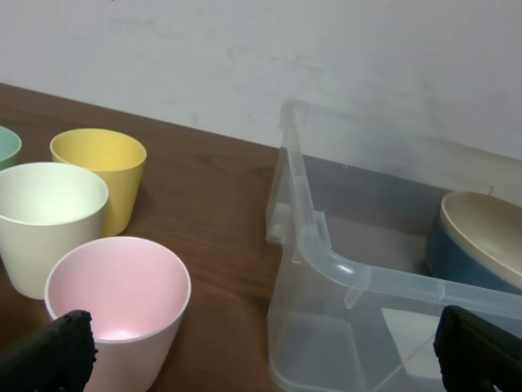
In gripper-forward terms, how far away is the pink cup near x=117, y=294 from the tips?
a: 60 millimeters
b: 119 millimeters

b: 119 millimeters

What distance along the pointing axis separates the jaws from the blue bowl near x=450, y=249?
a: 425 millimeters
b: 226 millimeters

b: 226 millimeters

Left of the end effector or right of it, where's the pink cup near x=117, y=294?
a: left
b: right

a: left

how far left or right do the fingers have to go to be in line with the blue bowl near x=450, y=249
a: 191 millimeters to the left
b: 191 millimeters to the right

b: 191 millimeters to the right

